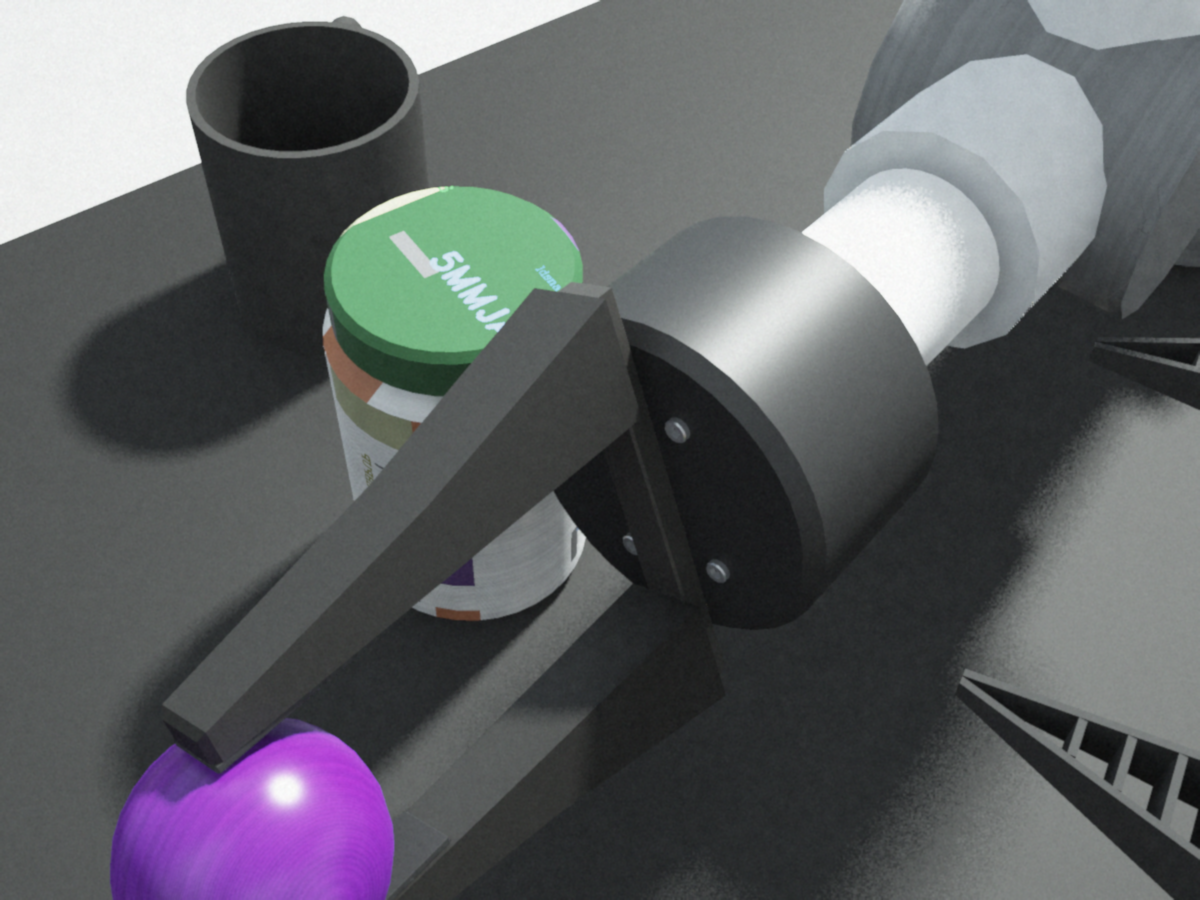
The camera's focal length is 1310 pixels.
Distance (the mug seen at column 302, row 190, the surface at column 269, row 707): 234 millimeters.
lens-to-mug seen at column 302, row 190 distance: 393 millimeters.
the surface at column 966, row 150 / the surface at column 184, row 142 distance: 1490 millimeters.
the surface at column 186, row 802 depth (from camera): 189 millimeters.
straight-line distance the surface at column 982, row 191 to the surface at column 692, row 790: 170 millimeters.
